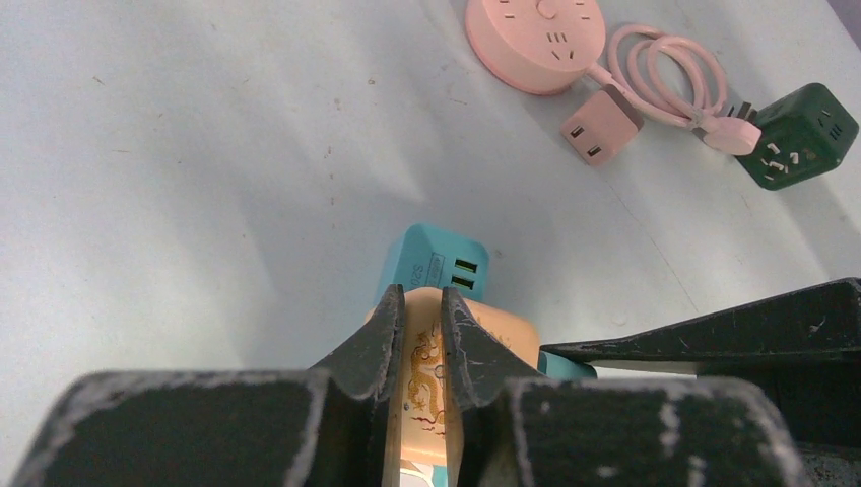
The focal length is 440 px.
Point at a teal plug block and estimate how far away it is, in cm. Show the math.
Position in the image: (438, 259)
Opposite edges: (386, 261), (489, 262)
Span in the image = √((489 - 386)² + (262 - 261)²) = 103 px
True span ≈ 5.4 cm
Distance = focal length · true span / span in the image = 440 · 5.4 / 103 = 23.1 cm
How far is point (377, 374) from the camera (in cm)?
7.7
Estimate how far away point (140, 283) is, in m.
0.203
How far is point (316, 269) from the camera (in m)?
0.232
